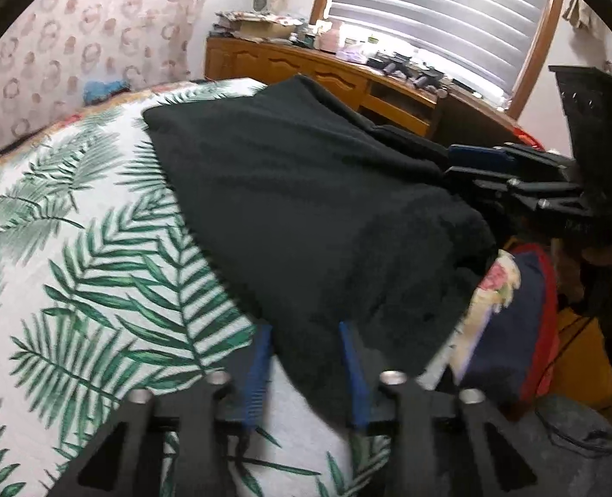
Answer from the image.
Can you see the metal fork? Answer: no
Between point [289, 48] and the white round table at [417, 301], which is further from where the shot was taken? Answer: not in the image
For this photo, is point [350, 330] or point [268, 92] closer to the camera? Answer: point [350, 330]
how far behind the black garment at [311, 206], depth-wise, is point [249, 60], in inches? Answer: 49.4 inches
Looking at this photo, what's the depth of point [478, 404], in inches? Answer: 2.3 inches
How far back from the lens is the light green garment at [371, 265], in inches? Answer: light green garment not visible
